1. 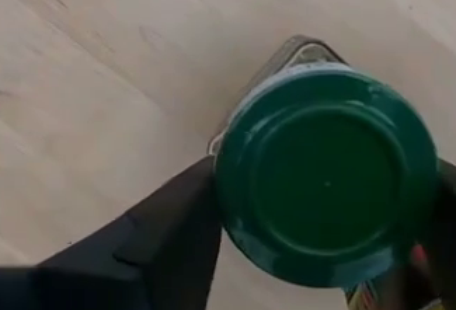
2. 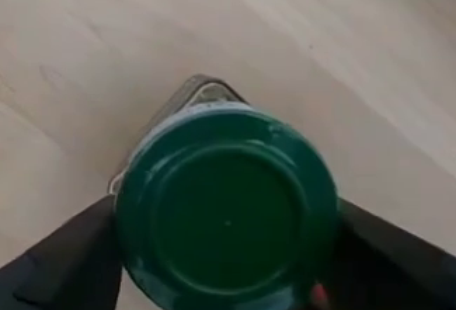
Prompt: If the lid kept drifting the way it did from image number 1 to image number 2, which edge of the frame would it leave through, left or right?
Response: left

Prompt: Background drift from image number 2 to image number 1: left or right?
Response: right

